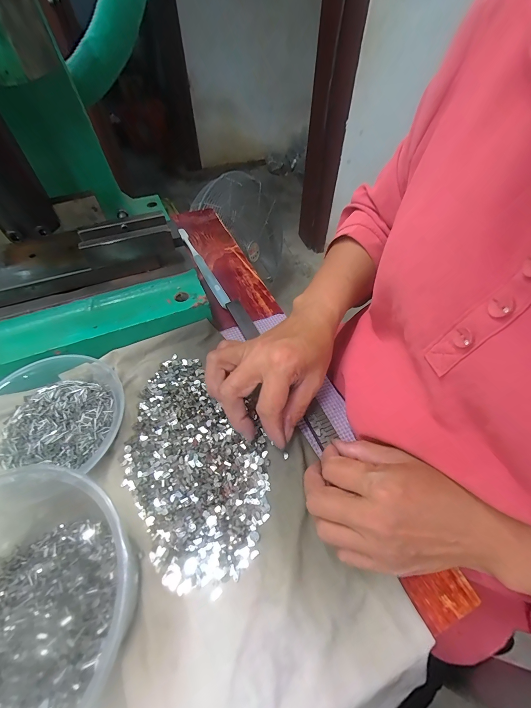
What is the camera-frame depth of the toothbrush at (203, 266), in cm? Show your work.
Opposite edges: (178, 230), (227, 305)
Actual span across the view ≈ 12.9 cm
Span in pixels = √((227 - 178)² + (305 - 230)²) = 90 px
Focal length ≈ 290 px
Depth = focal length × actual span / span in pixels = 290 × 12.9 / 90 = 41.6 cm
